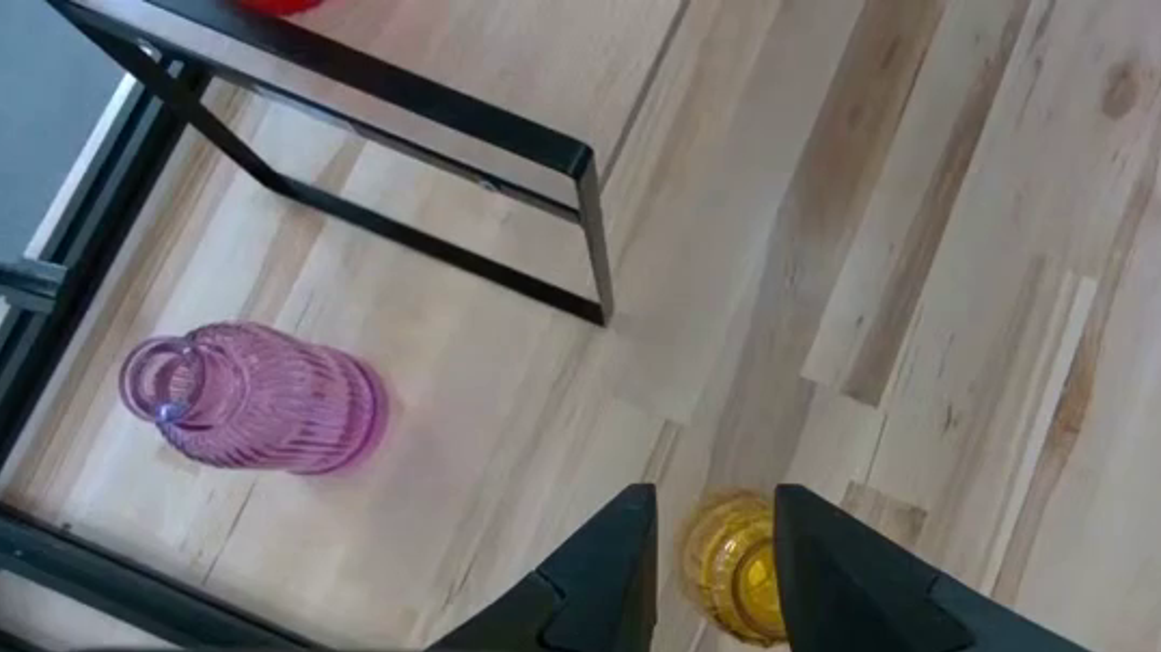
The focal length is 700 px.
(1) one word, left or right: which side of the yellow vase at (726, 547) is the purple vase at (260, 400) on in the picture?
Solution: left
(2) Is the purple vase at (260, 400) less than 1 inch wide? Write 1 for yes and 0 for no.
Solution: 0
(3) Vertically in the frame, which direction is the purple vase at (260, 400) from the yellow vase at (726, 547): down or up?
Solution: up
